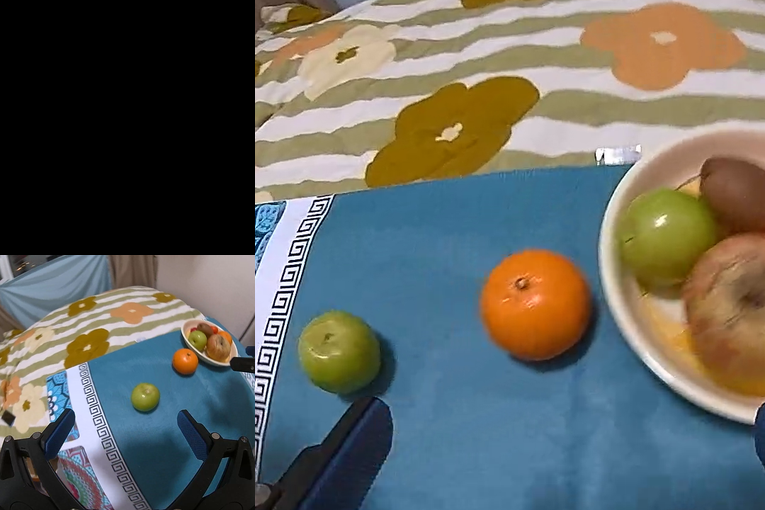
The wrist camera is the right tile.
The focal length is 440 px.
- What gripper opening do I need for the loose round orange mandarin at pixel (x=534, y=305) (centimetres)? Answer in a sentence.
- The loose round orange mandarin at pixel (x=534, y=305) is roughly 5.9cm across.
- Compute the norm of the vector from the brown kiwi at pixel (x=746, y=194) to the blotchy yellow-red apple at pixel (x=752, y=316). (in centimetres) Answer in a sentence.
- The distance of the brown kiwi at pixel (x=746, y=194) from the blotchy yellow-red apple at pixel (x=752, y=316) is about 6.7cm.
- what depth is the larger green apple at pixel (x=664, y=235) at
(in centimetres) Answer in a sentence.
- From the look of it, the larger green apple at pixel (x=664, y=235) is 21.8cm from the camera.
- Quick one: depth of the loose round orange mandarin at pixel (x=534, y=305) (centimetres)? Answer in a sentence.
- From where the picture was taken, the loose round orange mandarin at pixel (x=534, y=305) is about 21.7cm away.
